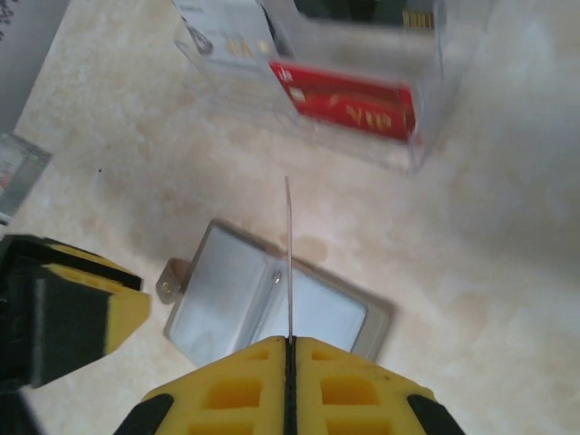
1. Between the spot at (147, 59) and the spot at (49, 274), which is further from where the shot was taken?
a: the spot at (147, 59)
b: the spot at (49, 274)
a: the spot at (147, 59)
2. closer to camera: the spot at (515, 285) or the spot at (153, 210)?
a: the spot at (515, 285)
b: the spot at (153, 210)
a: the spot at (515, 285)
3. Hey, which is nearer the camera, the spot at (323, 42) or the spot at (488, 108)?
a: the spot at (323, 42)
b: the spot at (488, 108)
b: the spot at (488, 108)
